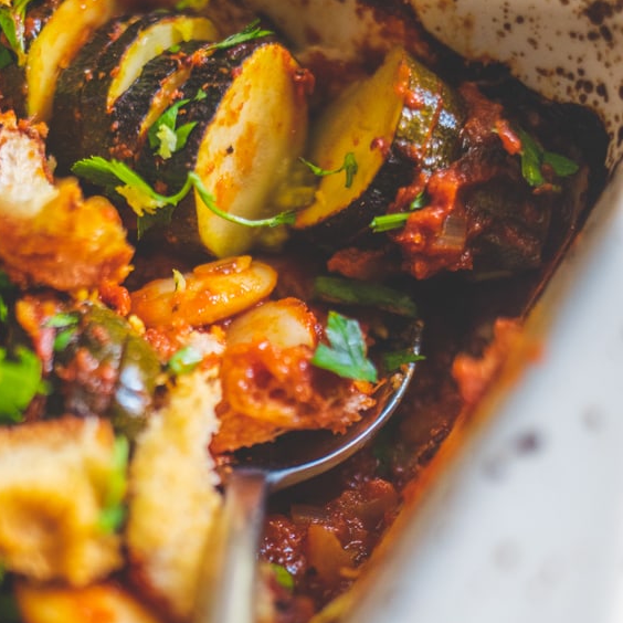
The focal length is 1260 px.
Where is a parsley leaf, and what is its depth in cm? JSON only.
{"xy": [158, 200], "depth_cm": 22.9}
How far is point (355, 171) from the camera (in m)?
0.233
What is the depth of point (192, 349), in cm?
22.8
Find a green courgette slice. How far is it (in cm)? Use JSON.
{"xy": [379, 141], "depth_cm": 22.8}
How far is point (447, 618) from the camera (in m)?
0.176
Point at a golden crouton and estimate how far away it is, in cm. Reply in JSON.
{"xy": [7, 499], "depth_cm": 19.9}
